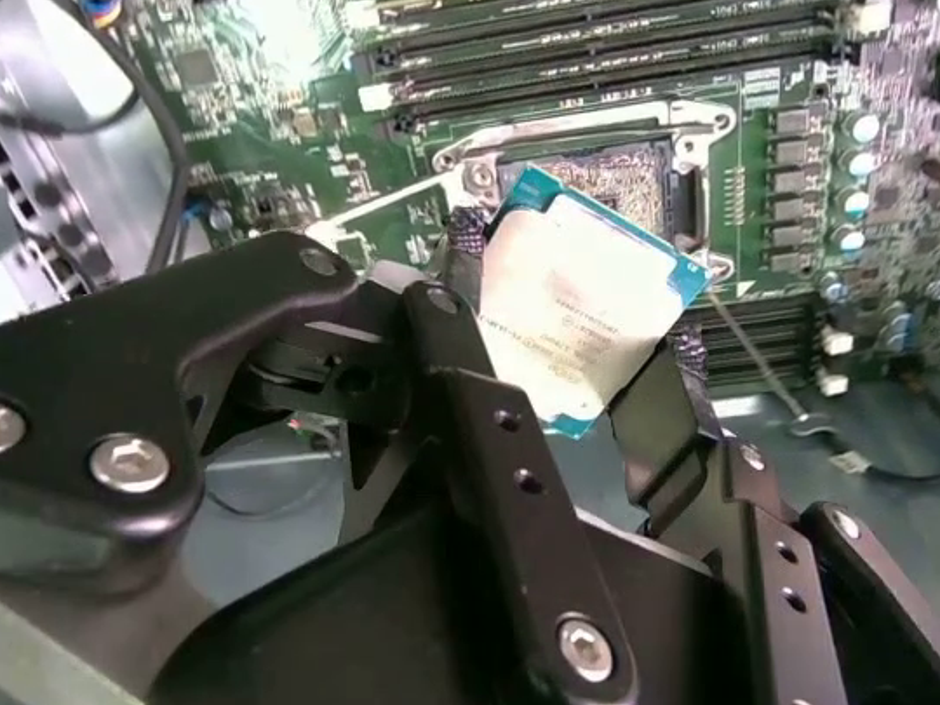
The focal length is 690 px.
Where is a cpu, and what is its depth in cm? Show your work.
Pixel: (575, 305)
Edges: (482, 256), (647, 359)
Size in the image = √((647 − 482)² + (359 − 256)²) = 195 px
Physical size ≈ 4.3 cm
Depth = focal length × physical size ÷ size in the image = 690 × 4.3 ÷ 195 = 15.2 cm
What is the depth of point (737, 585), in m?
0.085
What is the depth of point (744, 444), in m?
0.126
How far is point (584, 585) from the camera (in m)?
0.068
